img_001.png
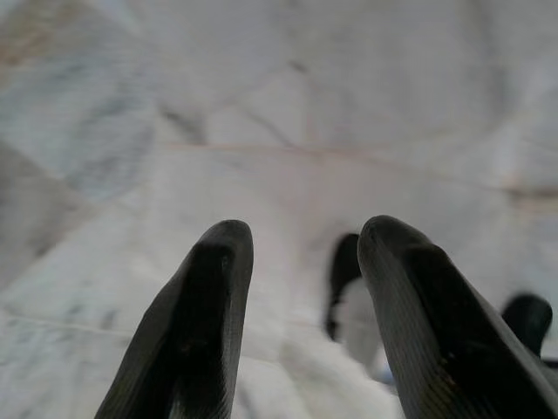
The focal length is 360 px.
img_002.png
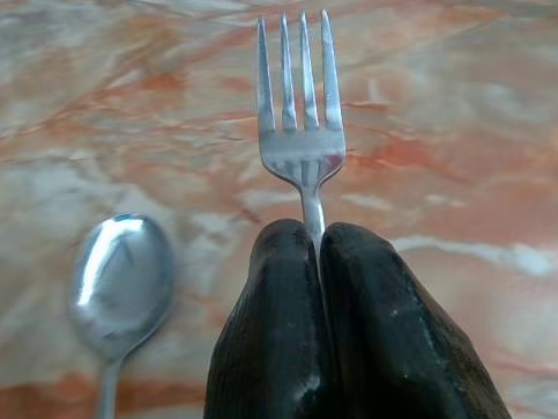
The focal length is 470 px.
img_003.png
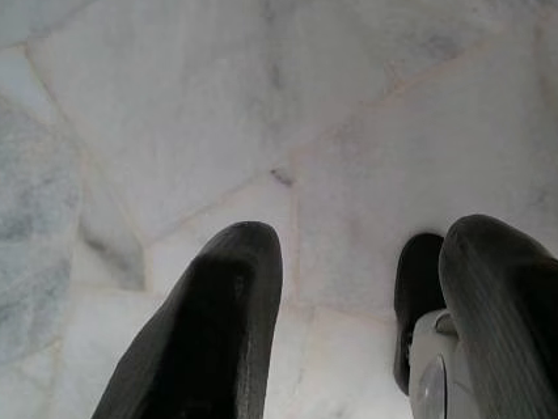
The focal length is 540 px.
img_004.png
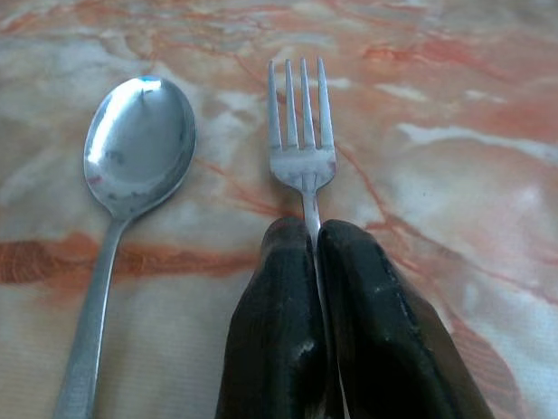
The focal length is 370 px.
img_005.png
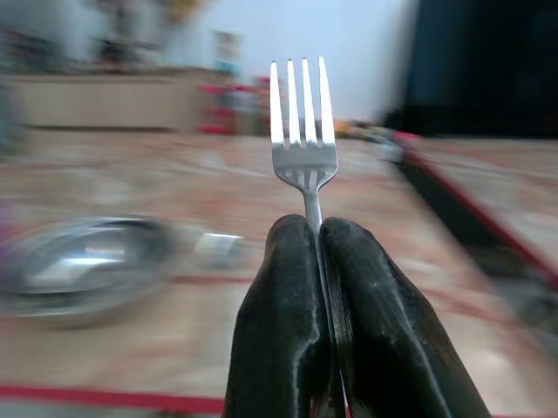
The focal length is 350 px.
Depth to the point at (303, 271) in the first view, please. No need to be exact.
Estimated at 674 mm.
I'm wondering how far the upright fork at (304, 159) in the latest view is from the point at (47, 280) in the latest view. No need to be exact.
The distance is about 289 mm.
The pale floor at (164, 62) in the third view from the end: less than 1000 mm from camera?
yes
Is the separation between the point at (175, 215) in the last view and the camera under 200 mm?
no
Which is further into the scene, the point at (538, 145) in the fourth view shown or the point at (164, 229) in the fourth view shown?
Probably the point at (538, 145) in the fourth view shown.
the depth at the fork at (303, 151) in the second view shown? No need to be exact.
Approximately 124 mm.
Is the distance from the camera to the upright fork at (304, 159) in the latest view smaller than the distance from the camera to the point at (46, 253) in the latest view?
yes
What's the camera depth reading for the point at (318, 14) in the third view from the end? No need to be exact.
Estimated at 657 mm.
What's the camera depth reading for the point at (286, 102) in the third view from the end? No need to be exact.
Maybe 664 mm.
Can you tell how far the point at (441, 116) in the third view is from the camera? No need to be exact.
It's roughly 635 mm from the lens.
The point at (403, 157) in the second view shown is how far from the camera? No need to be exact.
Roughly 233 mm.
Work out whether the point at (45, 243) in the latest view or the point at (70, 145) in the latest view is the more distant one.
That would be the point at (70, 145) in the latest view.
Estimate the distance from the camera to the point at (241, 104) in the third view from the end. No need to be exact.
It's roughly 673 mm from the lens.
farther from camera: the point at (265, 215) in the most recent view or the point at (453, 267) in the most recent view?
It would be the point at (265, 215) in the most recent view.
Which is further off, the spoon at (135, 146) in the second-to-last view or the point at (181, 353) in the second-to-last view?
the spoon at (135, 146) in the second-to-last view
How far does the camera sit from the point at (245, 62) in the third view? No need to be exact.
Approximately 672 mm.
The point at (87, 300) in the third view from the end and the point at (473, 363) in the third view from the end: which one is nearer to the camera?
The point at (473, 363) in the third view from the end is in front.
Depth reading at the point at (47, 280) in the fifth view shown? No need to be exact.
It's about 306 mm away.
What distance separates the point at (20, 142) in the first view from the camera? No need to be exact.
About 840 mm.
